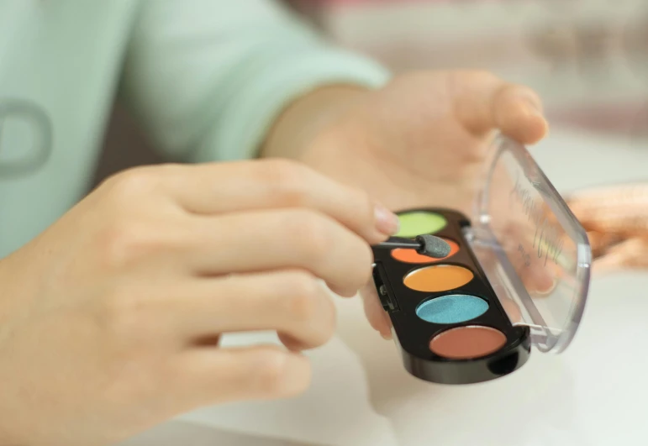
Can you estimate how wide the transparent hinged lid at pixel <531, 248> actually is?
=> About 0.033 m
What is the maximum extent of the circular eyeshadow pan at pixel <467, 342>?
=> About 0.021 m
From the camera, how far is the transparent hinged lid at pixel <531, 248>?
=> About 0.290 m
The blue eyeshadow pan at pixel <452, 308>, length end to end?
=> About 0.021 m
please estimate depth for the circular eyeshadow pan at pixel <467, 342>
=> About 0.259 m
